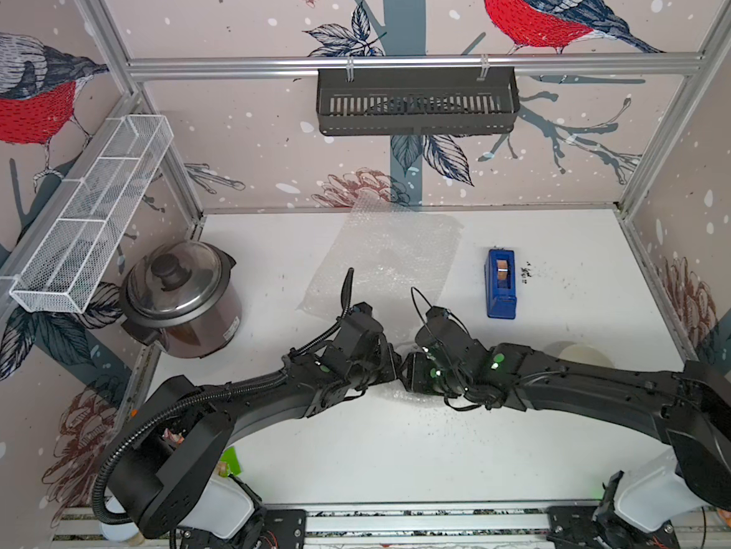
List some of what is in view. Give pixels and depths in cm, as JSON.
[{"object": "blue tape dispenser", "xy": [499, 266], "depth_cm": 102.5}, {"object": "steel rice cooker", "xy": [183, 294], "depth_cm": 85.8}, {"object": "black hanging wire basket", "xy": [365, 105], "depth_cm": 108.6}, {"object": "aluminium mounting rail", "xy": [367, 535], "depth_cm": 76.1}]
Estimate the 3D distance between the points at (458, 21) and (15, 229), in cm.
86.6
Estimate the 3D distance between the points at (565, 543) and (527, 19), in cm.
95.6
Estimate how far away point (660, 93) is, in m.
1.024
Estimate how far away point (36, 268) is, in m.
0.681
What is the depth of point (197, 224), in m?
1.263
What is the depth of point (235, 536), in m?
0.633
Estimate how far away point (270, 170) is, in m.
1.184
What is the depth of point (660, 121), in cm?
106.9
